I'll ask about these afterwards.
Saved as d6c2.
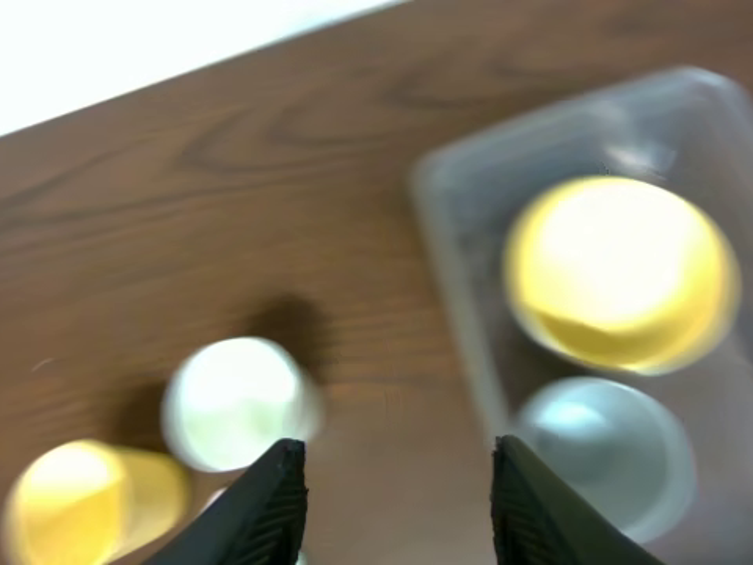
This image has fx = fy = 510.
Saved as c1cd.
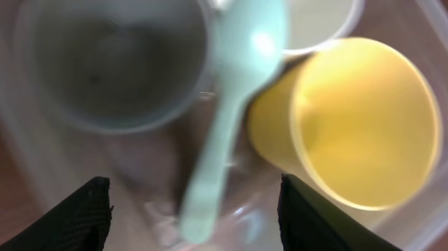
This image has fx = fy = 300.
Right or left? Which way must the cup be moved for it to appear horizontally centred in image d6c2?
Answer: left
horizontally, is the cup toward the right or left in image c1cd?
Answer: left
